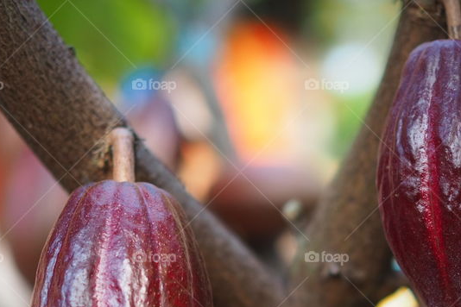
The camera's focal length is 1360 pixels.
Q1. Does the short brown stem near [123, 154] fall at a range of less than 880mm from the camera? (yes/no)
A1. Yes

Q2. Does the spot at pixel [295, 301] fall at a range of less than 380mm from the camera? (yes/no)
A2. No

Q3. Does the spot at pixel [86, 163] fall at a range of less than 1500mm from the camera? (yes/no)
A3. Yes

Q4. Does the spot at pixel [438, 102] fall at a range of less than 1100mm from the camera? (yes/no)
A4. Yes

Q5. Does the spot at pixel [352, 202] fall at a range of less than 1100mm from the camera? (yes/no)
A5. Yes

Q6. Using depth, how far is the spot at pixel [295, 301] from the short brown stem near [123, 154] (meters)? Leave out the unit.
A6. 0.178

